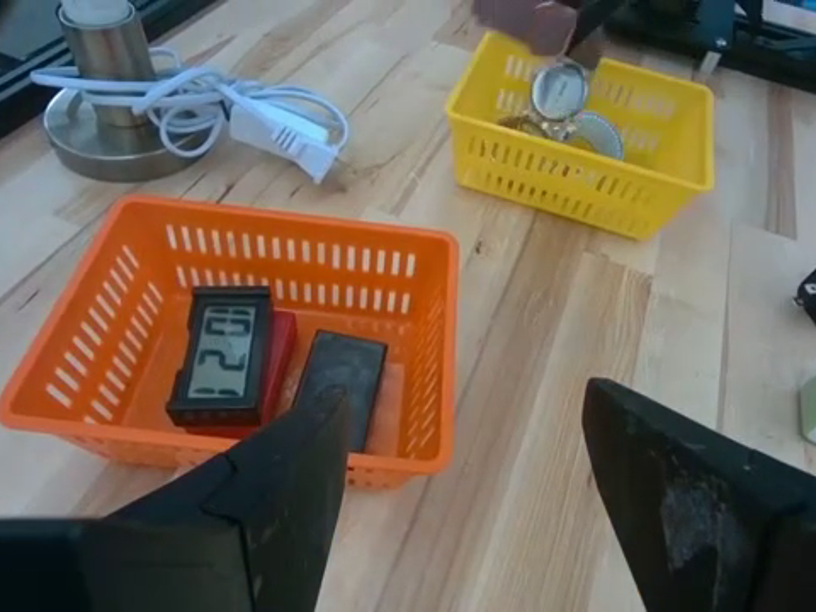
1. If you push the black digital clock sideways from its right side, as seen from the camera, does it move toward the gripper or away from the gripper?
away from the gripper
2. Is 'go right' good advice for getting the gripper to the black digital clock, judging by the camera view?
no
3. If only the left half of the picture were kept, would the part of the yellow basket at (614, 194) be cropped out?
yes
